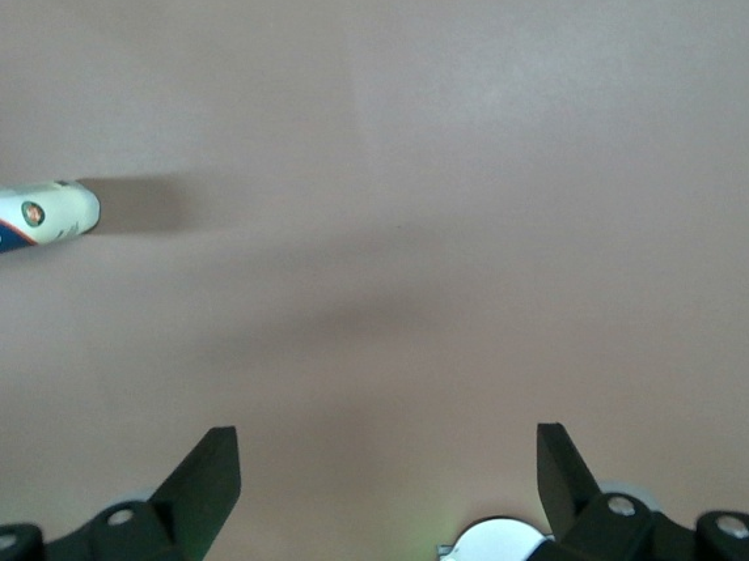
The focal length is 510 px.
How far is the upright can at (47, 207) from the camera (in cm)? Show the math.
Real size: about 7.0 cm
Edge pixels: (45, 183), (52, 242)
Size in the image = sqrt((52 - 45)^2 + (242 - 183)^2) = 59 px
Depth = focal length * real size / size in the image = 510 * 7.0 / 59 = 60.5 cm
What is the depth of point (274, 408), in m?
0.721
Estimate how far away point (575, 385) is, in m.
0.693
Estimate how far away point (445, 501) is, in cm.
74.1
